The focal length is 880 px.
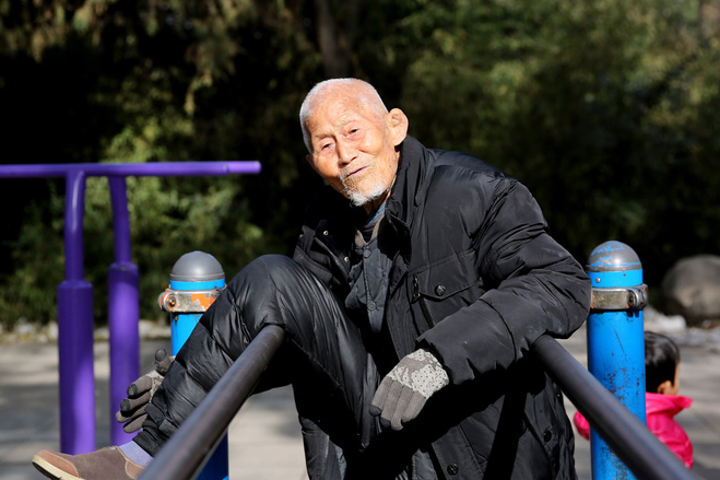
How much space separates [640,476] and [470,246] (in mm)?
977

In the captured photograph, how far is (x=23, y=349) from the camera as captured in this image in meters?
6.61

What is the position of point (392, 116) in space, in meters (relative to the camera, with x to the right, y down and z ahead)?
(0.08, -0.30, 2.12)

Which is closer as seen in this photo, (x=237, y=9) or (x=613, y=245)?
(x=613, y=245)

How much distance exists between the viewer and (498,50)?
968 centimetres

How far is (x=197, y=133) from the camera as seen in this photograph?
822 centimetres

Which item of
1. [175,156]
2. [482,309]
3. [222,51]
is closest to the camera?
[482,309]

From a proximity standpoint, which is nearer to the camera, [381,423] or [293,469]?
[381,423]

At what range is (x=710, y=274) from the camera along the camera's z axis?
7.15m

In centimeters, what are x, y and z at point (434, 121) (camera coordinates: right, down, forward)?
(71, -113, 841)

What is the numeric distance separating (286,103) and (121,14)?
1665 mm

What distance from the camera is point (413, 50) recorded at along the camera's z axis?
29.7ft

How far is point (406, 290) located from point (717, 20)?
2304 centimetres

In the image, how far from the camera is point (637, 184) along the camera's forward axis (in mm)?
8368

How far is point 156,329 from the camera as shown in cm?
721

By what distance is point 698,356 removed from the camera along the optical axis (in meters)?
5.89

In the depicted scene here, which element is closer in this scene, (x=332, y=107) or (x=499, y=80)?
(x=332, y=107)

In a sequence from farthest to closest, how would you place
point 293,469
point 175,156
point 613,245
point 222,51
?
point 175,156
point 222,51
point 293,469
point 613,245

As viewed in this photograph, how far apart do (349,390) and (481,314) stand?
51 centimetres

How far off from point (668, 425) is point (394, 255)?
1058 millimetres

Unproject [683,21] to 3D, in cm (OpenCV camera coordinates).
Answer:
(607, -410, 1654)

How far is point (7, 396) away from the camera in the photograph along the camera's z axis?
5.26m

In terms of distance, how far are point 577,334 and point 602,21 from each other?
166 inches
